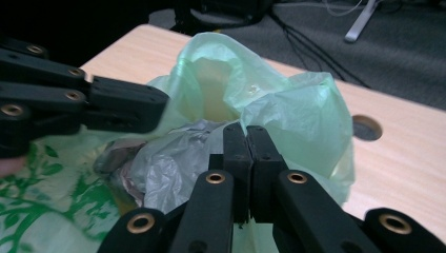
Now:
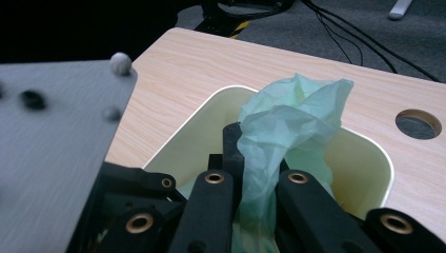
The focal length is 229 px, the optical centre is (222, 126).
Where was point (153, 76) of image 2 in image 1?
[119, 70]
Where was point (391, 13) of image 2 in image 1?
[347, 36]
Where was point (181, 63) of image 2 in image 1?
[150, 60]
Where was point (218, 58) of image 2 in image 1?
hidden
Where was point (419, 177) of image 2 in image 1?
[364, 174]
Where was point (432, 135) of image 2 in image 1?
[373, 138]
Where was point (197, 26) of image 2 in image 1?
[168, 30]
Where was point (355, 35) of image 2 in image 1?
[316, 52]
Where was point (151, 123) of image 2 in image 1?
hidden
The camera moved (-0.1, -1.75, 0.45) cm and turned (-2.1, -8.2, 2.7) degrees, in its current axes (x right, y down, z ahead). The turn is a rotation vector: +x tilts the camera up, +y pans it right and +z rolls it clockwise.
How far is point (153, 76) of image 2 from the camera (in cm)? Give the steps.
In image 1: (119, 70)
Lens distortion: small
Corrected for the turn = (119, 70) rotated by (2.1, 8.2, -2.7) degrees = (153, 68)
Shift in y = 68 - 76 = -8 px, too small to triangulate
Depth ≈ 49.3 cm
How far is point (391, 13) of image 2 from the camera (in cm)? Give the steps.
In image 1: (347, 36)
Lens distortion: small
Corrected for the turn = (347, 36) rotated by (2.1, 8.2, -2.7) degrees = (391, 10)
Shift in y = 10 - 13 = -3 px, too small to triangulate
Depth ≈ 130.3 cm
